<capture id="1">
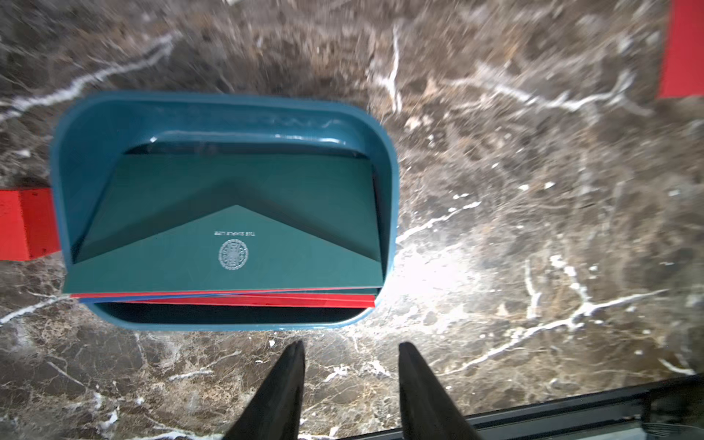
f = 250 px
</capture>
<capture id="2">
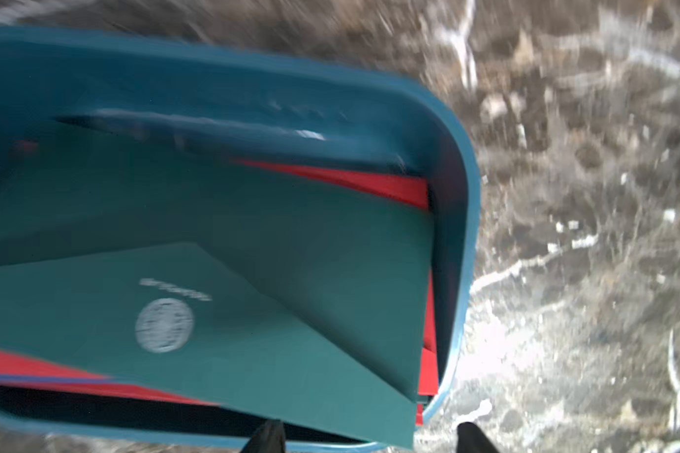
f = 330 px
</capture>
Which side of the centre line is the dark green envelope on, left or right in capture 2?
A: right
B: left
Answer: B
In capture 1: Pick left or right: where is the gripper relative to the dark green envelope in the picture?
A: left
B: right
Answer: B
